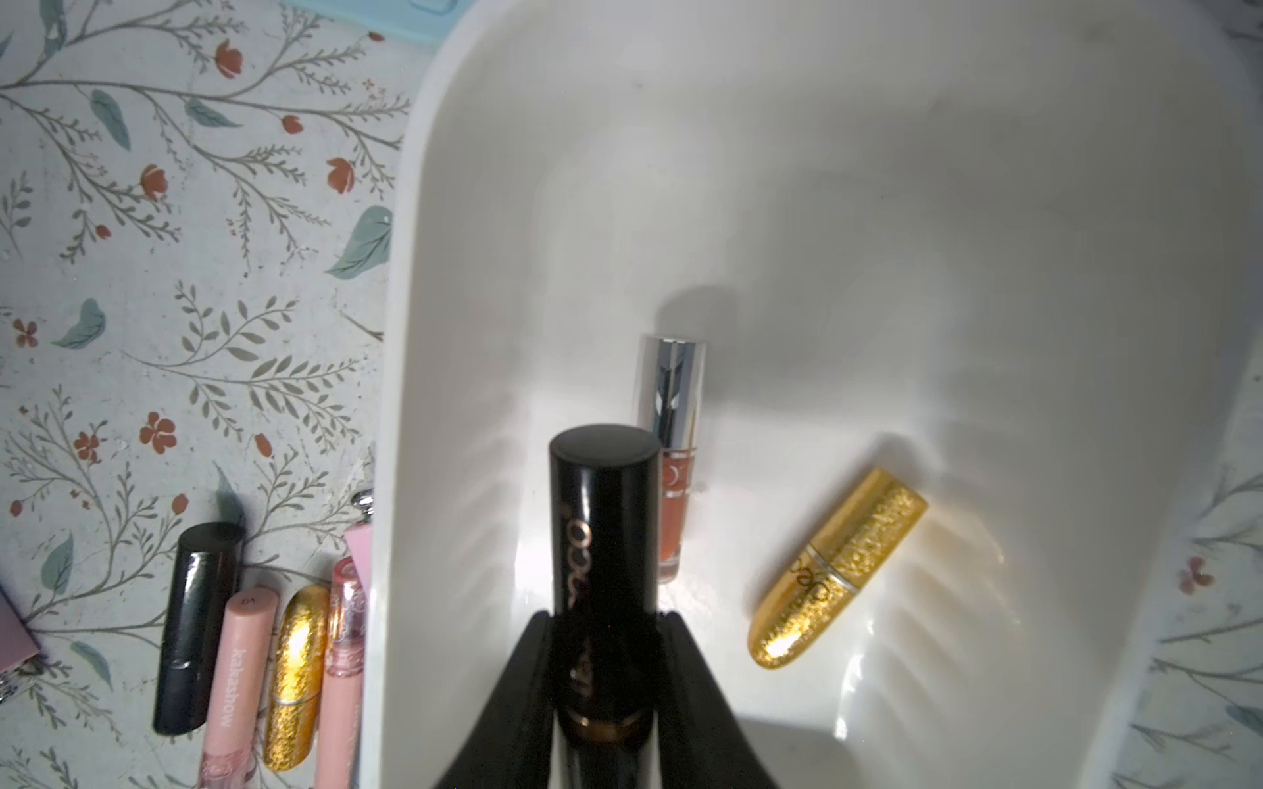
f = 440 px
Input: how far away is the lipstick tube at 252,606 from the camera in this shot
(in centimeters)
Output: about 18.0 centimeters
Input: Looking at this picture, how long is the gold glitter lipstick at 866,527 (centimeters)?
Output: about 7.3 centimeters
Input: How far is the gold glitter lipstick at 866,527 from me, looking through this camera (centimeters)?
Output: about 14.1 centimeters
